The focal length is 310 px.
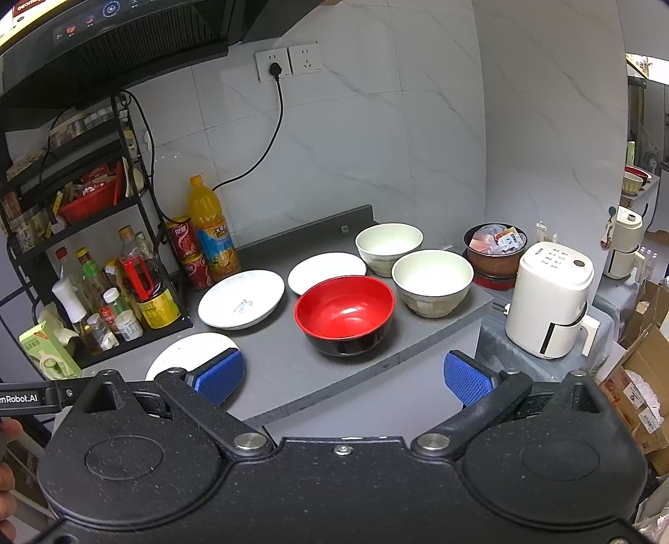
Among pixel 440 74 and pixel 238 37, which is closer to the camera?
pixel 238 37

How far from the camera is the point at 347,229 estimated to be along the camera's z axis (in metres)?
0.90

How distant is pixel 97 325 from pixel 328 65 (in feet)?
2.80

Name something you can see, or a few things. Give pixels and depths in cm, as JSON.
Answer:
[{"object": "white appliance", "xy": [552, 299], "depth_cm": 59.3}]

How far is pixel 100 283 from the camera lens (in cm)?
54.6

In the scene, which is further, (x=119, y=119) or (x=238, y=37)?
(x=238, y=37)

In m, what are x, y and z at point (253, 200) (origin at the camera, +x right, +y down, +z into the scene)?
(-0.236, -0.196, 0.773)

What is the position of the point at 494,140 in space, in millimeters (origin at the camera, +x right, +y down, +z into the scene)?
(564, -504, 984)

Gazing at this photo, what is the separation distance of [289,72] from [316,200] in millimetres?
365

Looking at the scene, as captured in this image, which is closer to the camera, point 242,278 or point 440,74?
point 242,278

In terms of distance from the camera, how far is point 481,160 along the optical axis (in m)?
1.05

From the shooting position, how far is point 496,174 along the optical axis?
1.05 metres

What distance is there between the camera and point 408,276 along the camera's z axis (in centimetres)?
59.4

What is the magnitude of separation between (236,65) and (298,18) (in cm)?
21.6

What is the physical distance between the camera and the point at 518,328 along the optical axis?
0.71 metres

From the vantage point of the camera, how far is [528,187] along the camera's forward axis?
0.93 m

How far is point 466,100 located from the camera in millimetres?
903

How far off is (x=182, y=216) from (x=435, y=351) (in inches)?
25.77
